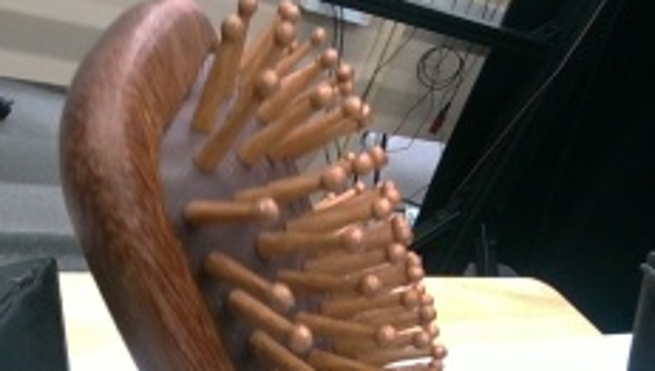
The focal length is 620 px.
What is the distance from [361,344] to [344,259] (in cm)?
1.1

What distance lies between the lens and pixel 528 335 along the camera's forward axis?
474 mm

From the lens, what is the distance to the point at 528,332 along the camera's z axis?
0.483 m

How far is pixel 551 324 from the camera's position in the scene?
51.3cm

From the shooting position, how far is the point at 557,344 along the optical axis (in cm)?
46.9

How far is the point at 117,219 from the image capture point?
0.065 metres

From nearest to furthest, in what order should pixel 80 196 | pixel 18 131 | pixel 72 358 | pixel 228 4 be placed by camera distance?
pixel 80 196, pixel 72 358, pixel 228 4, pixel 18 131

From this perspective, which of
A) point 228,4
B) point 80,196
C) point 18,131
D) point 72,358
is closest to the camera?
point 80,196

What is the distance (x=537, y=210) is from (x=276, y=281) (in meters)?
1.479

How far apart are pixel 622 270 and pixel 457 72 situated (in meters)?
0.633

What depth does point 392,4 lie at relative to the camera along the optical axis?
109.9cm

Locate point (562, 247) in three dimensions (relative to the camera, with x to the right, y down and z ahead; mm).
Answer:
(557, 151, 1494)

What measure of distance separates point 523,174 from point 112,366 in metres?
1.235

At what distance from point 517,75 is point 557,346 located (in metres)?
0.973

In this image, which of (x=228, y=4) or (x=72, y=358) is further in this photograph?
(x=228, y=4)

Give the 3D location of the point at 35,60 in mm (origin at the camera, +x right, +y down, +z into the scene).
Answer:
(-582, -248, 1206)

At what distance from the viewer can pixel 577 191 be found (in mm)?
1476

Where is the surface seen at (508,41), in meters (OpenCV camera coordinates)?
(0.349, -0.278, 1.250)

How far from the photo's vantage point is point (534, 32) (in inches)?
51.48

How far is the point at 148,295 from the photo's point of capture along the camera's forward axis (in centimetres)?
6.4

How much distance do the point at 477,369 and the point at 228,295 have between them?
1.214ft

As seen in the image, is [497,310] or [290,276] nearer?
[290,276]
